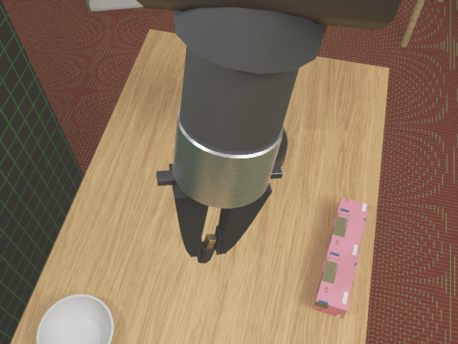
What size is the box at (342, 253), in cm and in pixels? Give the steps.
True size ≈ 18.4 cm
Endpoints: (328, 314), (355, 200)
Apparent size = √((355 - 328)² + (314 - 200)²) = 117 px
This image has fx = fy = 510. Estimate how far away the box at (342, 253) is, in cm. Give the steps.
Distance = focal length × true size / apparent size = 510 × 18.4 / 117 = 80.2 cm
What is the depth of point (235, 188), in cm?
33.2
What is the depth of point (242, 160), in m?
0.314
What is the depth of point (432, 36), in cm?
236.6
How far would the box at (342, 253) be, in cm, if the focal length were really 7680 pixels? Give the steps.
Distance = focal length × true size / apparent size = 7680 × 18.4 / 117 = 1207.8 cm
